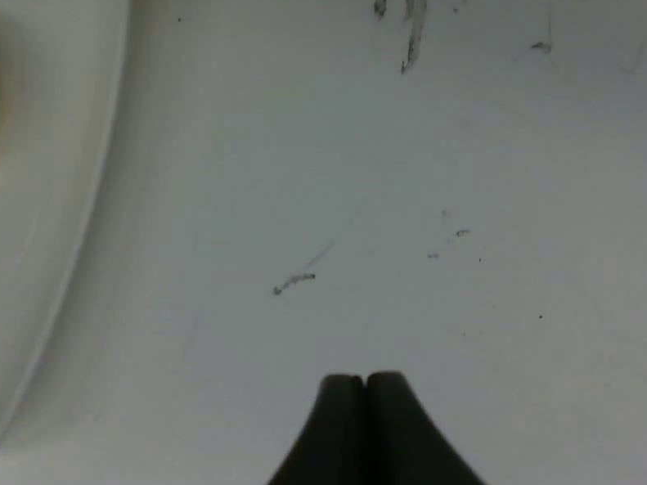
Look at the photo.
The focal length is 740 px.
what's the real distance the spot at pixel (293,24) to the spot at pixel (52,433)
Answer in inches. 6.8 in
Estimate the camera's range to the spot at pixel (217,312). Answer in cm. 26.8 cm
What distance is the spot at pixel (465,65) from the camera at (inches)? 10.3 in
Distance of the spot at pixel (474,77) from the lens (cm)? 26.1 cm
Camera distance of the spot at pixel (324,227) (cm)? 26.5 cm
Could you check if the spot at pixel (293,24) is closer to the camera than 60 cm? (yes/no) Yes
